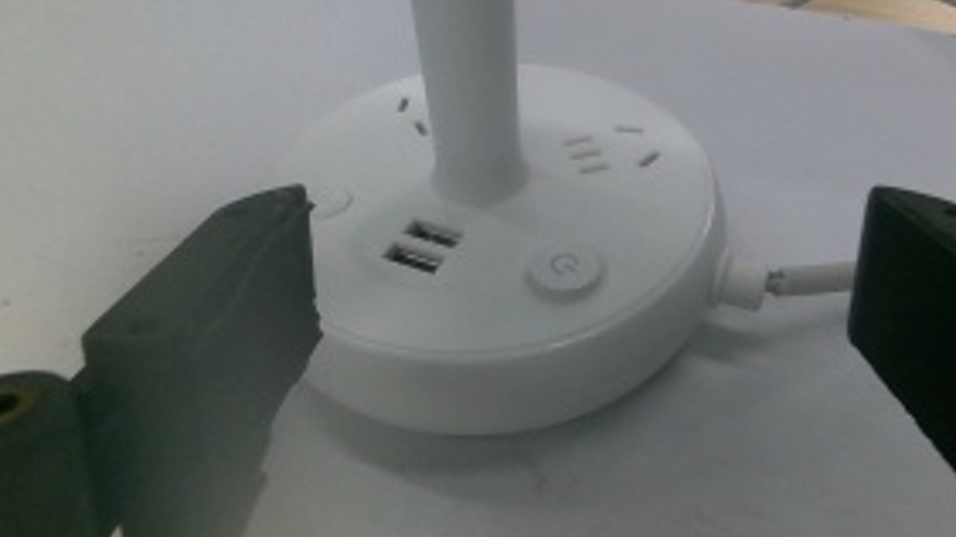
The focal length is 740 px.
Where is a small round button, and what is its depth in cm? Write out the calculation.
Location: (563, 266)
Endpoints: (529, 271), (600, 271)
Apparent span = 600 - 529 = 71 px
Actual span ≈ 1.5 cm
Depth = focal length * actual span / apparent span = 740 * 1.5 / 71 = 15.6 cm
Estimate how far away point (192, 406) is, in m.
0.067
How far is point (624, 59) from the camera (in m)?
0.282
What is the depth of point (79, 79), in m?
0.292
